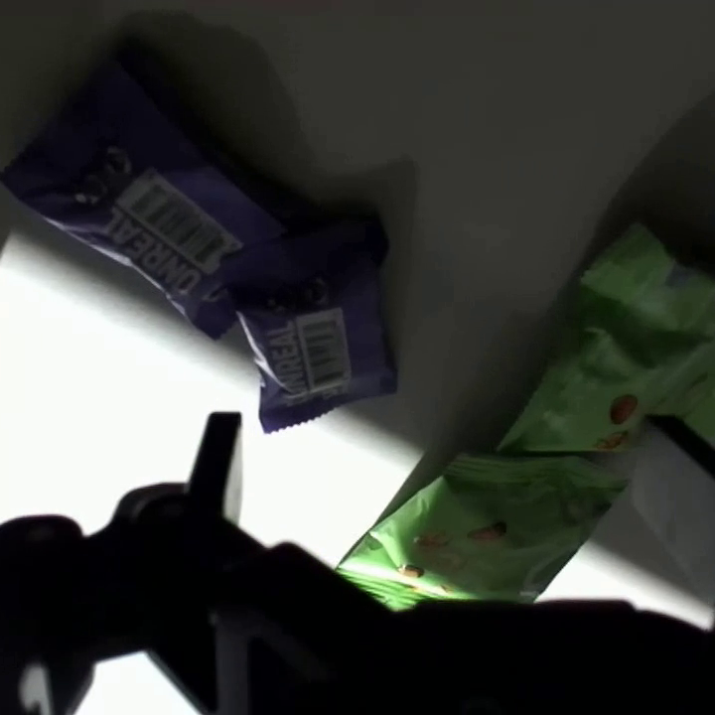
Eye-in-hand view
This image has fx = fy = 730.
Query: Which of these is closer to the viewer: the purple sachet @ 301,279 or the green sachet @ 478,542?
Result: The purple sachet.
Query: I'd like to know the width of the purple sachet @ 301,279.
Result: About 3.9 centimeters.
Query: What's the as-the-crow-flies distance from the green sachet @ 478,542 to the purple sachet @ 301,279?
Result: About 13.0 centimeters.
